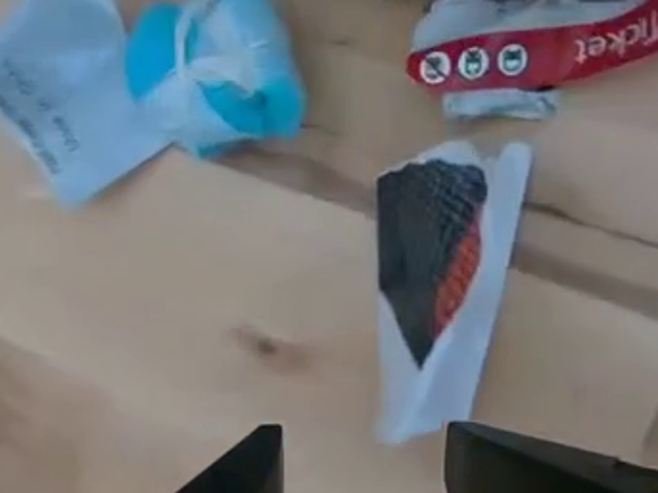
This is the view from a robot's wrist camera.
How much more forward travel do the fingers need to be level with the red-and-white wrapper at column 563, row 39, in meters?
Approx. 0.077 meters
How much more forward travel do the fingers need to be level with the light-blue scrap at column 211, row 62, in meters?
Approx. 0.090 meters
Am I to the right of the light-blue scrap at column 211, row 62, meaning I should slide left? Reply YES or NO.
YES
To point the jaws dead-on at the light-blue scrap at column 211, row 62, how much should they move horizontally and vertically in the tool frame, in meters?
0.036 meters to the left and 0.067 meters up
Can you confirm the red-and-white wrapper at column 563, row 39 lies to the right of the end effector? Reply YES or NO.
YES
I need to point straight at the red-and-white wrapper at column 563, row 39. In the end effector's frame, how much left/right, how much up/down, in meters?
0.054 meters to the right and 0.072 meters up
